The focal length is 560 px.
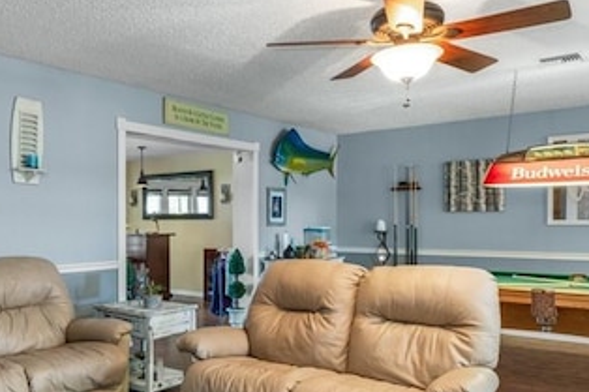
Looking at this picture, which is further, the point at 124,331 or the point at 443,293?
the point at 124,331

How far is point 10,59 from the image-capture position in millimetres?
3905

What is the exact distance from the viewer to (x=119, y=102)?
4.66 metres

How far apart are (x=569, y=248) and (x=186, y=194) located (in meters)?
5.57

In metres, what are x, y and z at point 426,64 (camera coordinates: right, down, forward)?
(0.60, -0.61, 2.77)

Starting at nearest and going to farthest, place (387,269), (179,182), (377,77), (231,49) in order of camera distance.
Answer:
(387,269) → (231,49) → (377,77) → (179,182)

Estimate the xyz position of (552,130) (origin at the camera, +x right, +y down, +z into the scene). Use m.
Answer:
(2.65, -0.67, 6.29)

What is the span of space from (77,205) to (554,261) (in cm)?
485

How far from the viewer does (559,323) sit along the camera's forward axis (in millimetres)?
3681

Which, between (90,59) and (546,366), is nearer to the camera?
(90,59)

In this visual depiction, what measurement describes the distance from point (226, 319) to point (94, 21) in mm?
4535

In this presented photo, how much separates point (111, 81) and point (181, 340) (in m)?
2.44

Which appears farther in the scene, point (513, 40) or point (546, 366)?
point (546, 366)

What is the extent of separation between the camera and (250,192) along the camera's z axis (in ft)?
20.0

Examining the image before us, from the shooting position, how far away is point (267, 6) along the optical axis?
10.3 ft

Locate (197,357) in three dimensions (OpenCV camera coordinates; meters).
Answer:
(-0.55, 0.91, 3.09)

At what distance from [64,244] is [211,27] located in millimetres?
2062

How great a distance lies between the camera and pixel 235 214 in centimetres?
623

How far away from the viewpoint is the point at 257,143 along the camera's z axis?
613cm

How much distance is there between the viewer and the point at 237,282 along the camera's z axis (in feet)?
19.1

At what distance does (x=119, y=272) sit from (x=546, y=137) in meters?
4.62

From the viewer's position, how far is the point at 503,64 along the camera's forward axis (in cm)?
452

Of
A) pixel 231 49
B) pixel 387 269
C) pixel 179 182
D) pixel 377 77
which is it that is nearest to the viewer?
pixel 387 269
